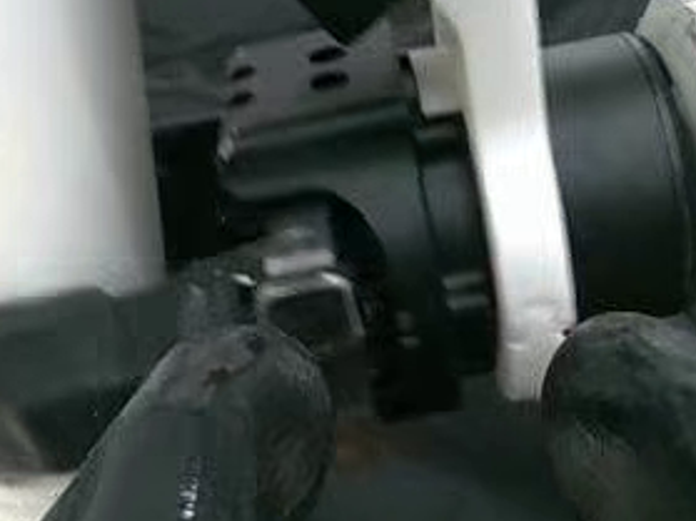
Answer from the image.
[request] Depth reading at point (x=313, y=320)? Reply in plain English.
[reply] The camera is separated from point (x=313, y=320) by 131 mm.
[request] From the camera's point of view, which is nearer: point (x=659, y=390) or point (x=338, y=352)? Reply in plain English.
[reply] Of point (x=659, y=390) and point (x=338, y=352), the shallower in depth is point (x=659, y=390).
[request] how far is it point (x=150, y=347) to point (x=86, y=262)
Reply in plain English.
[reply] The direct distance between point (x=150, y=347) and point (x=86, y=262) works out to 21 mm.
[request] Estimate how far from the lens point (x=278, y=420) is. Reply in plain English.
[reply] The camera sees point (x=278, y=420) at a depth of 83 mm.
[request] dist point (x=313, y=320) to point (x=278, y=420)? Reply in plain English.
[reply] In the real scene, point (x=313, y=320) and point (x=278, y=420) are separated by 48 mm, point to point.
[request] Tell me the distance from the viewpoint to point (x=86, y=262). Reply in plain English.
[reply] Relative to the camera, point (x=86, y=262) sits at a depth of 140 mm.
